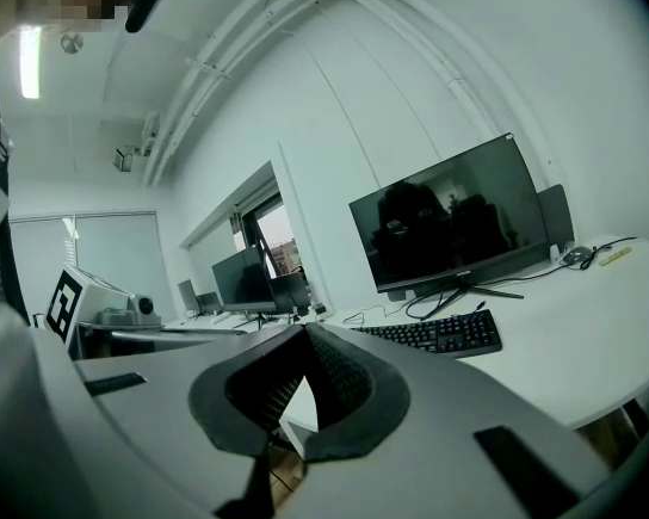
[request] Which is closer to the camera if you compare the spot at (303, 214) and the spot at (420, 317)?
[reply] Going with the spot at (420, 317).
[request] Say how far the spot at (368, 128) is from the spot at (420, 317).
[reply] 89.2 cm or so.
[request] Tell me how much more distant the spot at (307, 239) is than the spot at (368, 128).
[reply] It's 28.1 cm deeper.
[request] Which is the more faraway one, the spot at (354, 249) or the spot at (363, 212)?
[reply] The spot at (354, 249) is deeper.
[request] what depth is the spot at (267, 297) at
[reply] Roughly 94.4 cm from the viewpoint.
